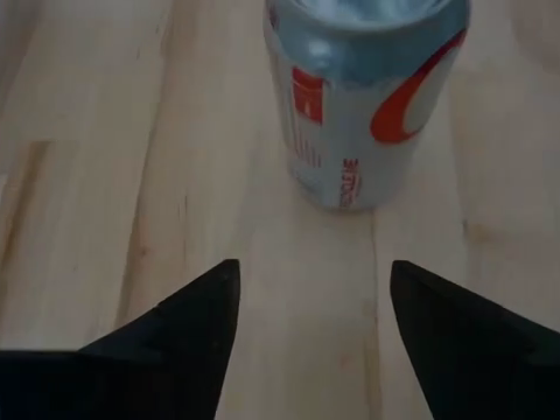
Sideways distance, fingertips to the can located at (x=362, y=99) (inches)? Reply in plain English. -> In the left-right direction, the can located at (x=362, y=99) is displaced from the claw by 0.6 inches to the right.
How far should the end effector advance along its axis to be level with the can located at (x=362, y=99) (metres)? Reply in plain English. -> Looking down the gripper's axis, the fingertips are behind the can located at (x=362, y=99) by 0.027 metres.
